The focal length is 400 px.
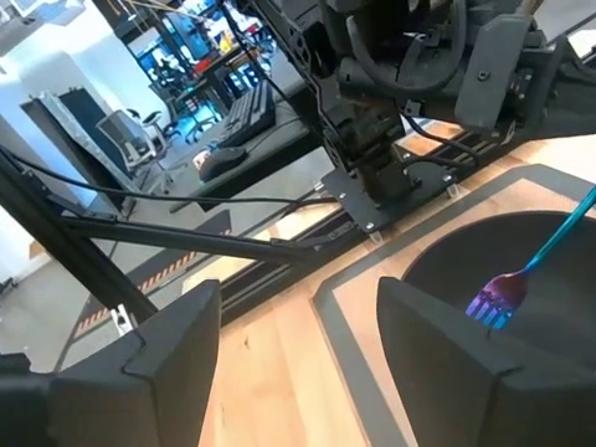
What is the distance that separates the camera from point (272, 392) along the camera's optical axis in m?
0.40

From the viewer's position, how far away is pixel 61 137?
4.31 metres

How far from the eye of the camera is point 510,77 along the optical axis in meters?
0.20

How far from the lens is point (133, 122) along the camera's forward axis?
4.65 m

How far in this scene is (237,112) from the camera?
45.05 inches

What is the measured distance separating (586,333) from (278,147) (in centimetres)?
62.6

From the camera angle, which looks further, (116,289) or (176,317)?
(116,289)

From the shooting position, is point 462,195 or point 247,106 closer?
point 462,195

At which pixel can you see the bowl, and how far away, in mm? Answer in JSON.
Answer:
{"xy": [565, 309], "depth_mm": 298}

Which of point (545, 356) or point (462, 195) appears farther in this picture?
point (462, 195)

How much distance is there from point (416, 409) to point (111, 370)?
0.208ft

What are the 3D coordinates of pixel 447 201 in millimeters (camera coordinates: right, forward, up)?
(177, 496, 26)

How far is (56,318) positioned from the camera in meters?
3.27

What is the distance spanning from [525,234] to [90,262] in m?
0.44

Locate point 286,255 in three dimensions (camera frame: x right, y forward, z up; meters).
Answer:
(-0.016, 0.509, -0.040)

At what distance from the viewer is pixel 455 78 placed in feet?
0.88

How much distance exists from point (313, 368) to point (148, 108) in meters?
4.96

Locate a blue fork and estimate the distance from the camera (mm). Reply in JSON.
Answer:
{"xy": [571, 217], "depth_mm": 274}

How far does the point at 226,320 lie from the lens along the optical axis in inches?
20.89
